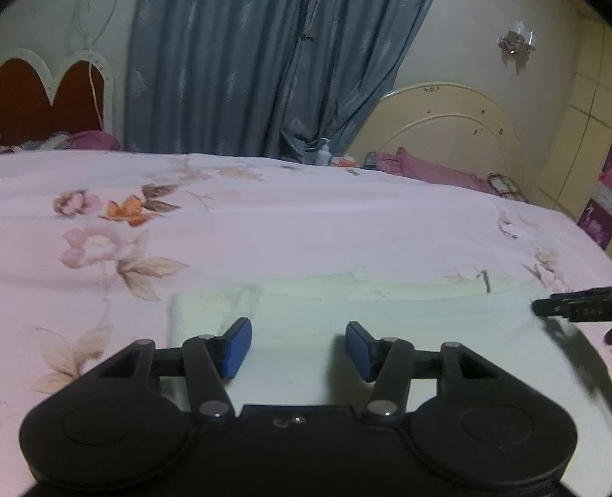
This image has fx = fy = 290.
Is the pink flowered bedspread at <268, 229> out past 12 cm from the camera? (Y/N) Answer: Y
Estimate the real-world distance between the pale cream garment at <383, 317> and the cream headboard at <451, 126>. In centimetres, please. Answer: 182.1
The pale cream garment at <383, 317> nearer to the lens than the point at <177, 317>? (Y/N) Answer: N
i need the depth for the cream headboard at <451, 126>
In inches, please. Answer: 58.7
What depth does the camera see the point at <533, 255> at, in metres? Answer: 0.363
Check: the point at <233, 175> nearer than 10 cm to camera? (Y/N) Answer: N
